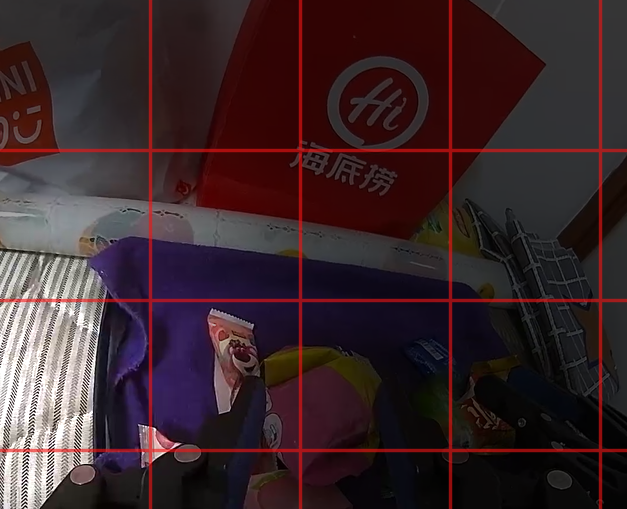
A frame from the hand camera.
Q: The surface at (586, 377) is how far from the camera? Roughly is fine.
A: 358 mm
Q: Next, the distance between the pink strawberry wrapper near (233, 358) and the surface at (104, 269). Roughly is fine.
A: 96 mm
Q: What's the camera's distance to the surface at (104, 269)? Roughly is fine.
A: 189 mm
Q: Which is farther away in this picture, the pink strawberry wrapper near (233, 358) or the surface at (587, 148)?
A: the surface at (587, 148)
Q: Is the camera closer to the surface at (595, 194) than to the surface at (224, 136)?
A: nope
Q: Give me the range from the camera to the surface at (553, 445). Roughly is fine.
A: 114 mm
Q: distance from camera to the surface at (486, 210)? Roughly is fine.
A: 537 mm
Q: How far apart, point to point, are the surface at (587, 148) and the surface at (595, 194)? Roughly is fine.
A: 134 mm
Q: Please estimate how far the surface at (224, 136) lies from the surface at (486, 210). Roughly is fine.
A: 444 mm
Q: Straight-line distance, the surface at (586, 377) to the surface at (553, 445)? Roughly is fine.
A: 368 mm
